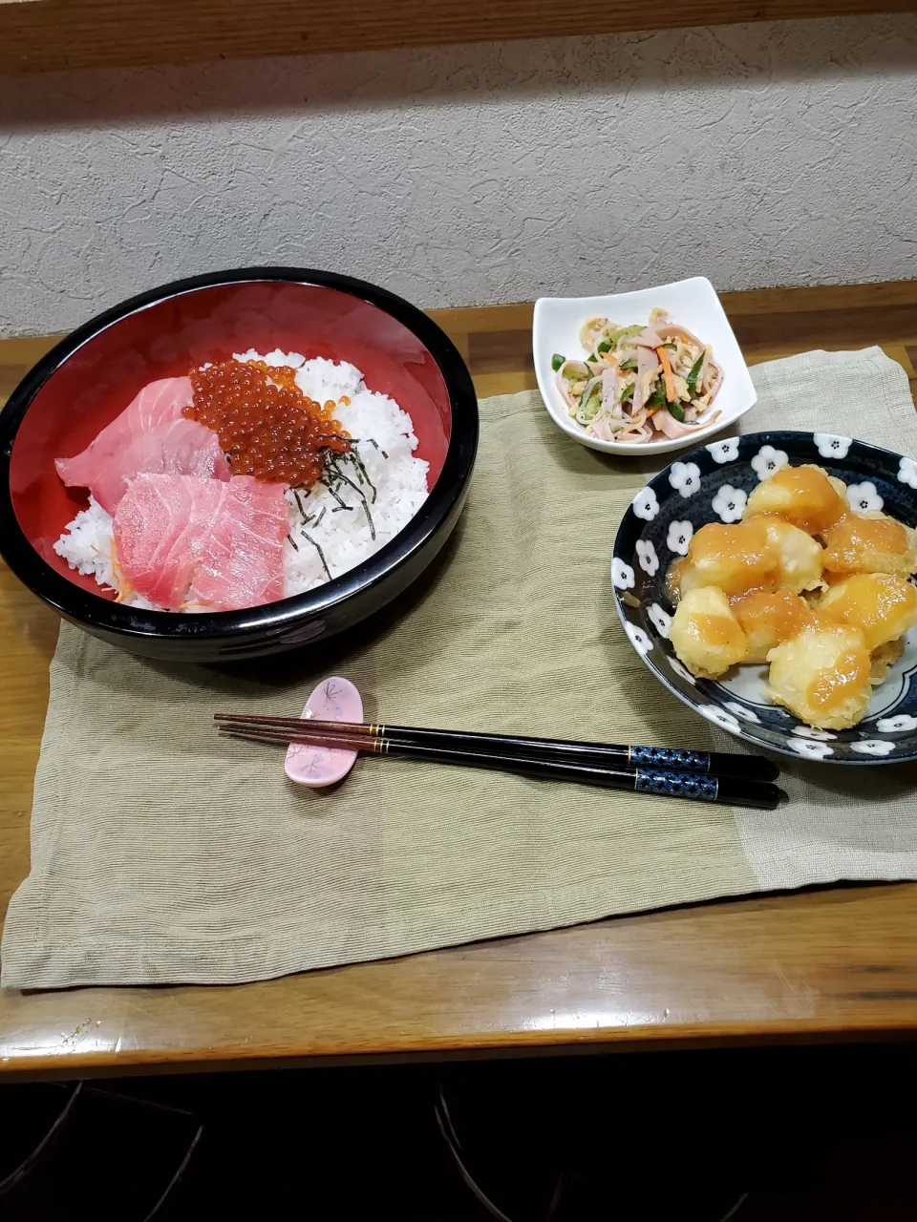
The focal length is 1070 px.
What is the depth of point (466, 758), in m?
0.420
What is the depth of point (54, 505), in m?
0.477
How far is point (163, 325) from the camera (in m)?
0.509
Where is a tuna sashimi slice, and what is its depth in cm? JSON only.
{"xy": [202, 540], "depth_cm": 44.6}
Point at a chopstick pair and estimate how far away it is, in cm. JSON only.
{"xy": [537, 756], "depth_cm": 41.8}
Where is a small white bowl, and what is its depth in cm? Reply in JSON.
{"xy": [628, 313], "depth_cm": 55.7}
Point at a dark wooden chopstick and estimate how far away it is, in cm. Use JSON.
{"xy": [537, 768], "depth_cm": 41.5}
